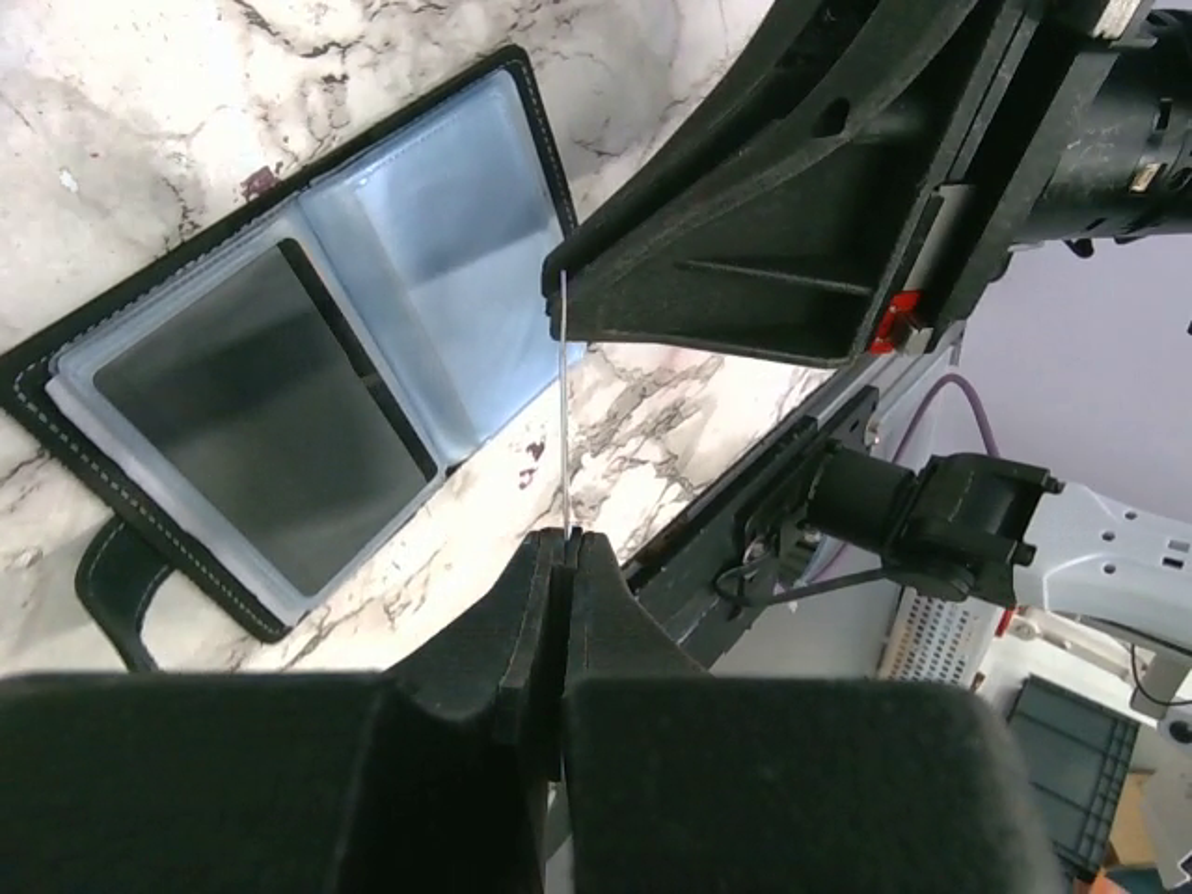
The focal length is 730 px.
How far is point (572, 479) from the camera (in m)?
0.303
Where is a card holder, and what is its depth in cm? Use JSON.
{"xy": [270, 392], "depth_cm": 17.7}
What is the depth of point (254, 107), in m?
0.162
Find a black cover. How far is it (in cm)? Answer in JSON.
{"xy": [27, 364], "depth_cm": 14.3}
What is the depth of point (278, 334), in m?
0.174
